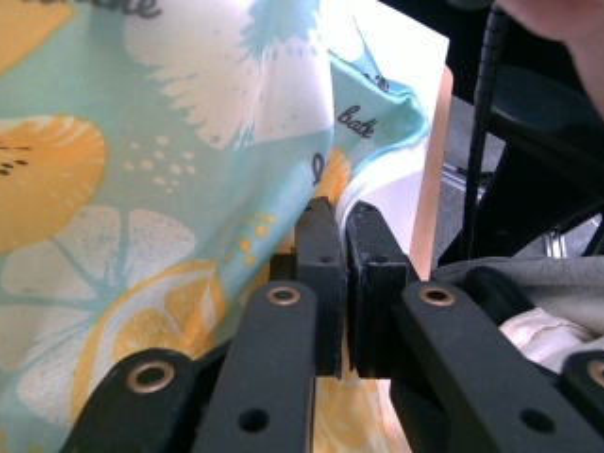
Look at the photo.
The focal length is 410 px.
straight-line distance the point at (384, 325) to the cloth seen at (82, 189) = 9.1 cm
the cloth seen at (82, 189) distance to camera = 11.6 cm
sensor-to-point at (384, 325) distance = 8.5 cm
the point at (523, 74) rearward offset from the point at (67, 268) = 21.7 cm
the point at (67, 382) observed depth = 10.8 cm
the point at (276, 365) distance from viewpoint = 5.8 cm
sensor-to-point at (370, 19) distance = 37.9 cm
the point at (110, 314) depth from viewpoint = 11.5 cm
